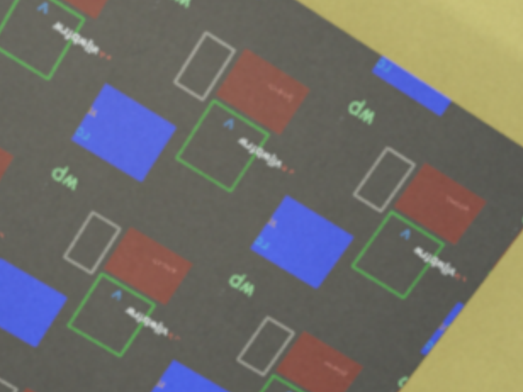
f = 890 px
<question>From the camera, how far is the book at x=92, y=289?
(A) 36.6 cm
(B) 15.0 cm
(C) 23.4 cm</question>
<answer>C</answer>
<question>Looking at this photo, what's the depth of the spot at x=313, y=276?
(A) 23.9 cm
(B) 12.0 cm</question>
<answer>A</answer>
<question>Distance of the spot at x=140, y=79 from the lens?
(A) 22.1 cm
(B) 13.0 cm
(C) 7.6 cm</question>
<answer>A</answer>
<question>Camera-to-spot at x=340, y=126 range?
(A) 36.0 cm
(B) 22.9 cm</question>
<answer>B</answer>
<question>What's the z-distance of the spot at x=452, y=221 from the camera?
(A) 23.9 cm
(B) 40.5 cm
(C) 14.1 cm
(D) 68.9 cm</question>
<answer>A</answer>
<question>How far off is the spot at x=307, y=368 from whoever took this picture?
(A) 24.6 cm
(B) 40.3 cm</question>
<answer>A</answer>
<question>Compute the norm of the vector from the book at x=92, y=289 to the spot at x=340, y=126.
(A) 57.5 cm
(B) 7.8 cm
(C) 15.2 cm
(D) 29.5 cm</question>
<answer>B</answer>
